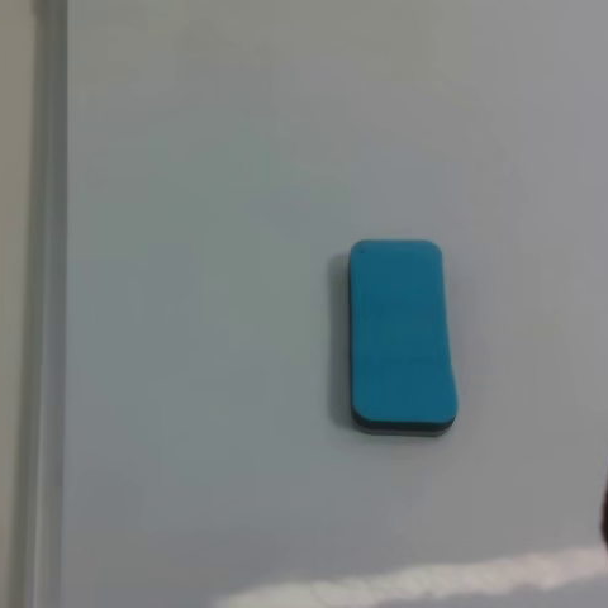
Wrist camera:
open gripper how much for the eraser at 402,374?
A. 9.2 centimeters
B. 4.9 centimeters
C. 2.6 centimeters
B

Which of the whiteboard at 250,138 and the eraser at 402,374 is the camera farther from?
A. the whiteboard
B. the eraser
A

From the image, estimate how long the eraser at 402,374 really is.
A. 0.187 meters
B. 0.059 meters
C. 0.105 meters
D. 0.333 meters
C

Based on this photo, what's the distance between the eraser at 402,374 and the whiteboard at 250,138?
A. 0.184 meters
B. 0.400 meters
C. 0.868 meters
A

